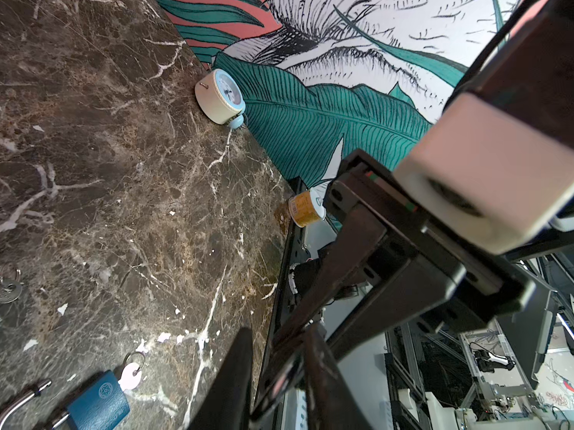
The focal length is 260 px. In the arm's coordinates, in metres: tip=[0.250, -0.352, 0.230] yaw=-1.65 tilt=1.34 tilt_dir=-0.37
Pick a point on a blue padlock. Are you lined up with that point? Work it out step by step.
Blue padlock: pixel (97, 411)
Going straight down, the gripper lands at: (48, 396)
Offset right in the picture ≈ 0.033 m
Offset up in the picture ≈ -0.007 m
Picture right, in the arm's axes = (cos(yaw), sin(yaw)) = (cos(-1.65), sin(-1.65)) = (-0.079, -0.997)
Picture up, in the arm's axes = (-sin(yaw), cos(yaw)) = (0.997, -0.079)
Move = offset right × picture right + offset up × picture up = 0.033 × (-0.079, -0.997) + (-0.007) × (0.997, -0.079) = (-0.010, -0.032) m
Goal = tip + move = (0.250, -0.352) + (-0.010, -0.032) = (0.240, -0.384) m
Distance to move = √((-0.010)² + (-0.032)²) = 0.034 m
Lined up (within 0.02 m)? 0.034 ≥ 0.02, so no
